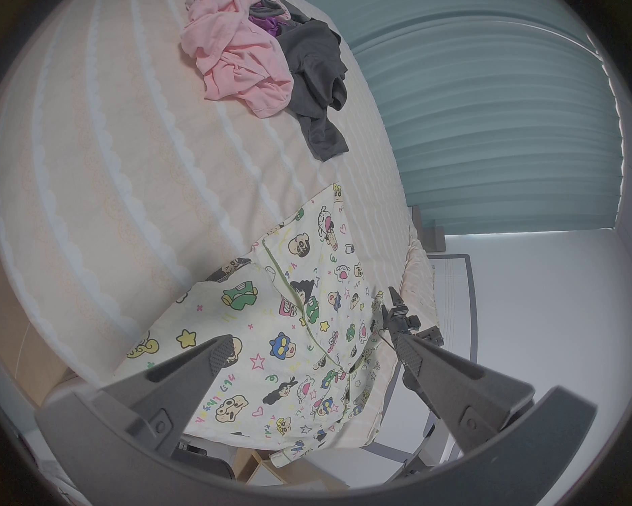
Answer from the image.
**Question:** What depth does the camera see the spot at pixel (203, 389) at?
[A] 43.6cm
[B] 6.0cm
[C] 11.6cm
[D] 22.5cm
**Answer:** B

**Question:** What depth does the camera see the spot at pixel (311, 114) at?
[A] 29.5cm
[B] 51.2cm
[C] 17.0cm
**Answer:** A

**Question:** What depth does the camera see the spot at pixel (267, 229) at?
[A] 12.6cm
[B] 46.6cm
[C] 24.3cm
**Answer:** C

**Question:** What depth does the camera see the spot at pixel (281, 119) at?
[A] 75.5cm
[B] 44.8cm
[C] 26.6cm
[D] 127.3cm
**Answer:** C

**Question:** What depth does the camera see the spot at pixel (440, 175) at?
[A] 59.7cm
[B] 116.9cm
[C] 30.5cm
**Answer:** B

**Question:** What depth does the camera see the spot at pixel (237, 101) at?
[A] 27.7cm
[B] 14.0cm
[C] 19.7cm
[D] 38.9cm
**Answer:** C

